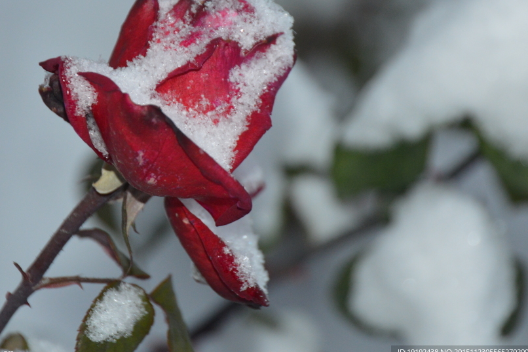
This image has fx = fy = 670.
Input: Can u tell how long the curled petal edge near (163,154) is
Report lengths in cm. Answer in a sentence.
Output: The longest visible dimension of the curled petal edge near (163,154) is 4.1 cm.
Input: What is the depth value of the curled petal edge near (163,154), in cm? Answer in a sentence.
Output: The curled petal edge near (163,154) lies at roughly 12.8 cm from the camera.
